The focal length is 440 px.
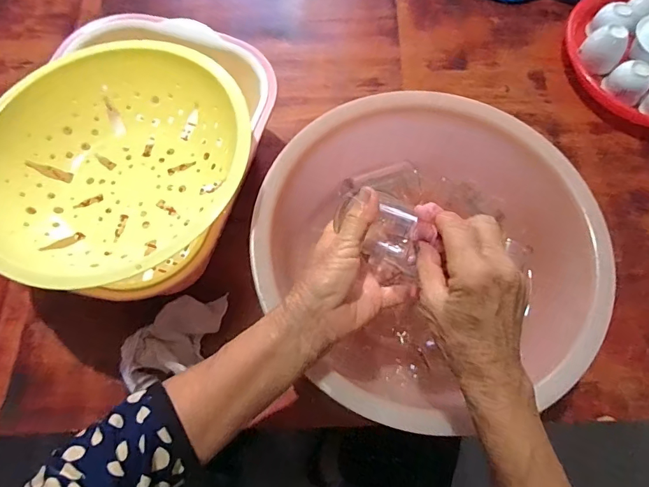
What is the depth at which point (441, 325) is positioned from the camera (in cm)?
29.4

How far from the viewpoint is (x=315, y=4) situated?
0.654 metres

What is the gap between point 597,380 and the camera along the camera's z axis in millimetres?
465

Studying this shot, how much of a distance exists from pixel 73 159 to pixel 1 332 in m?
0.202

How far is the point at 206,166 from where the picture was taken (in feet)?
1.461

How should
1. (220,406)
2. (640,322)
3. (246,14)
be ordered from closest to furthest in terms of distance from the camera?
(220,406) < (640,322) < (246,14)

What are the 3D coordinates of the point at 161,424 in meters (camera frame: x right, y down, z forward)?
(-0.110, 0.123, 0.298)

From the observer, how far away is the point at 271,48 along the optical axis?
0.622 m

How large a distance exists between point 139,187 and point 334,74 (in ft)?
1.048

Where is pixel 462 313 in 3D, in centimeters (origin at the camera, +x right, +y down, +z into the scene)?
(8.8, 4.5, 28.1)

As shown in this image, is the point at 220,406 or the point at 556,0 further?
the point at 556,0

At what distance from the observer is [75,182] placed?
449mm

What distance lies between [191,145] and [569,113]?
0.491 meters

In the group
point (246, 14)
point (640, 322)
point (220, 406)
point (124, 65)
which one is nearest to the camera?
point (220, 406)

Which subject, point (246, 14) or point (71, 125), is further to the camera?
point (246, 14)

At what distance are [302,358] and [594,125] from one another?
0.516m

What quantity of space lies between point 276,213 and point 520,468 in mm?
282

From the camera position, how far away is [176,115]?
46.4 centimetres

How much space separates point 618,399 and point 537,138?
285mm

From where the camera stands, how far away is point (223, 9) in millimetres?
651

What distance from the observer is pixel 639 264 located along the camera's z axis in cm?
52.0

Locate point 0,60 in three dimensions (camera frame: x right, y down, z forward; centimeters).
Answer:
(-44.3, -25.0, 60.2)
